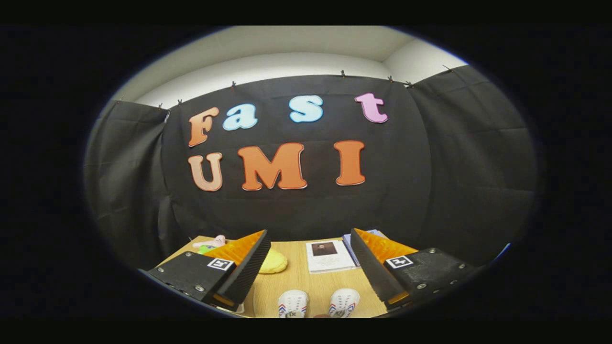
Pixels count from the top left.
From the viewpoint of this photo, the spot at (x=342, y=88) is 0.838 m away.
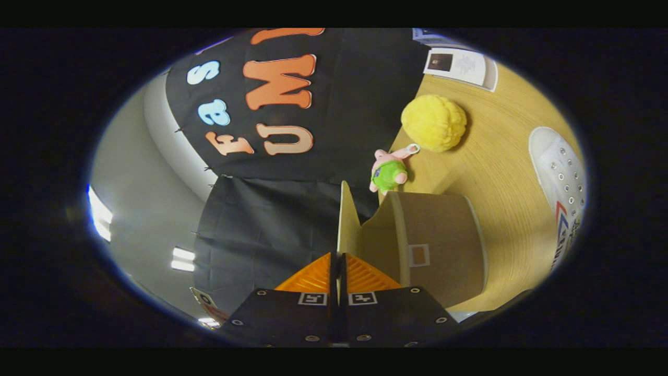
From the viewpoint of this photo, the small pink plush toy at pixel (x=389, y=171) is 0.511 m away.
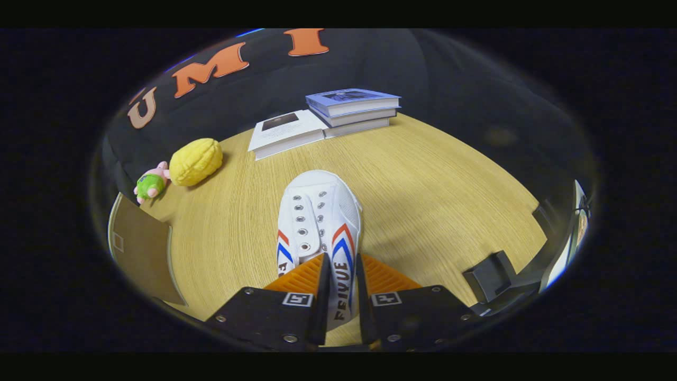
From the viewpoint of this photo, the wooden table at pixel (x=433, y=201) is 0.210 m away.
